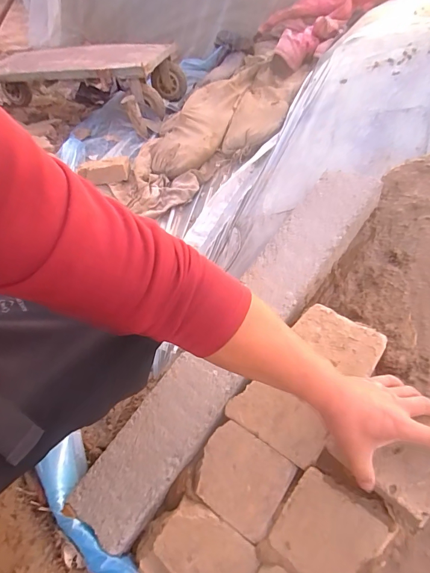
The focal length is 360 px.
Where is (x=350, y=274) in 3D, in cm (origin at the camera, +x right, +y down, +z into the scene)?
(24.9, -2.2, 66.7)

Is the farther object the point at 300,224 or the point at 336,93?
the point at 336,93

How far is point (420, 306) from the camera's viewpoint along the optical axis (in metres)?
0.617

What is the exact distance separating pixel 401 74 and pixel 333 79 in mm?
182

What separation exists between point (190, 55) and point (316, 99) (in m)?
1.153

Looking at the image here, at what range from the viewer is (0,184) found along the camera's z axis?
0.204 metres

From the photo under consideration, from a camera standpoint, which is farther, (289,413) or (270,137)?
(270,137)

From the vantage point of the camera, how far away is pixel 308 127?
0.983m

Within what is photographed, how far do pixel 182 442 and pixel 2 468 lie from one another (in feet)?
0.905

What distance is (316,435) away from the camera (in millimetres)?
503

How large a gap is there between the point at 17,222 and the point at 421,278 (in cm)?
64.1

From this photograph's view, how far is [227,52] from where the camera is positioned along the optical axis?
1.752 meters

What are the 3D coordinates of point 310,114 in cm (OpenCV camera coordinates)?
(26.4, -47.5, 100.1)

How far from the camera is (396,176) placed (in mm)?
760

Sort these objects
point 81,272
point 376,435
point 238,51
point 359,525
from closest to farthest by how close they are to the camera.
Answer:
1. point 81,272
2. point 376,435
3. point 359,525
4. point 238,51

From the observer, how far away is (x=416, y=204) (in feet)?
2.346

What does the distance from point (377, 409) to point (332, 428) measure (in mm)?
54

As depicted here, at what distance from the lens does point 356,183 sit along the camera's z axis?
69.2cm

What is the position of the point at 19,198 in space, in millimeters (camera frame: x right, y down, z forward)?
(-115, -51, 213)

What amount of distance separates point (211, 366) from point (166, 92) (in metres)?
1.458

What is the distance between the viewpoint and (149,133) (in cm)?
136.7

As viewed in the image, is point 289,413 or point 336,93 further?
point 336,93

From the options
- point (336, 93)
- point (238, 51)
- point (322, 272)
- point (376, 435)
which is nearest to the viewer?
point (376, 435)
